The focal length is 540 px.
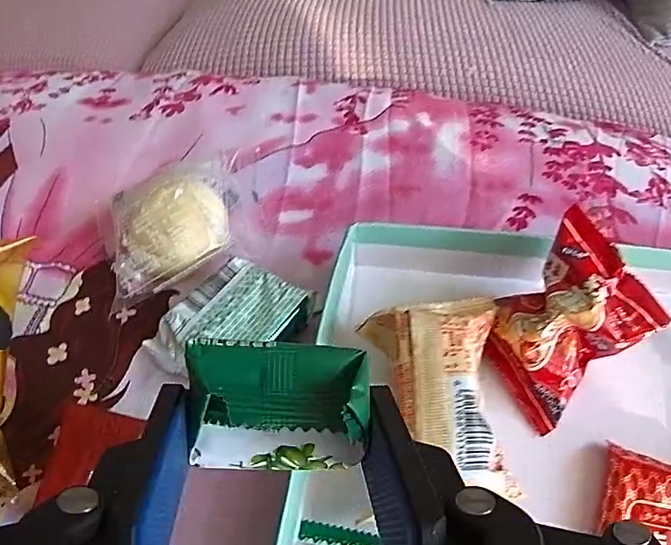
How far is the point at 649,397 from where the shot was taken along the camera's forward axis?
0.776ft

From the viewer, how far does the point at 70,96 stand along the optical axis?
1.368 ft

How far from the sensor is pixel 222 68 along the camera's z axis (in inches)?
18.14

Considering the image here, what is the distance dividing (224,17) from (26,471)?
0.460 meters

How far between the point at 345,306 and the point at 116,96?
29.0 centimetres

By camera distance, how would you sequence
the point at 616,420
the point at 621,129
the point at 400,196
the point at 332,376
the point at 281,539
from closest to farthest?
the point at 332,376
the point at 281,539
the point at 616,420
the point at 400,196
the point at 621,129

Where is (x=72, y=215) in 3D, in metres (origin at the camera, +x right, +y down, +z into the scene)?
(-0.171, -0.037, 0.323)

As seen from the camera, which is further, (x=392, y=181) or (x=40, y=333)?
(x=392, y=181)

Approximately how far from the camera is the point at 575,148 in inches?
13.72

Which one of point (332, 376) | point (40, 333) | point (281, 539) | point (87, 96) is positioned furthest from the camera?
point (87, 96)

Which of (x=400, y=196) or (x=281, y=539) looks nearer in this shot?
(x=281, y=539)

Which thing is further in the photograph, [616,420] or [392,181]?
[392,181]

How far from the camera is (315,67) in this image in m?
0.453

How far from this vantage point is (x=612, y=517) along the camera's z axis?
0.192 metres

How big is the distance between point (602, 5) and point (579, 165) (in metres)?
0.262

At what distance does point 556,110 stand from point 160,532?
1.374ft

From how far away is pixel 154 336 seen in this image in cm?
25.9

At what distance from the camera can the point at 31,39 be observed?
540mm

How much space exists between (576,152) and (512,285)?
13.4 centimetres

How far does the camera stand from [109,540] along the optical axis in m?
0.070

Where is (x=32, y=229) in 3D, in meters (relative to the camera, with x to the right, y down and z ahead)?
(-0.197, -0.028, 0.314)

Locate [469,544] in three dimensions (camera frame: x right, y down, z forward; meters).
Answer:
(0.022, 0.042, 0.075)

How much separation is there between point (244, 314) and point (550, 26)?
0.400m
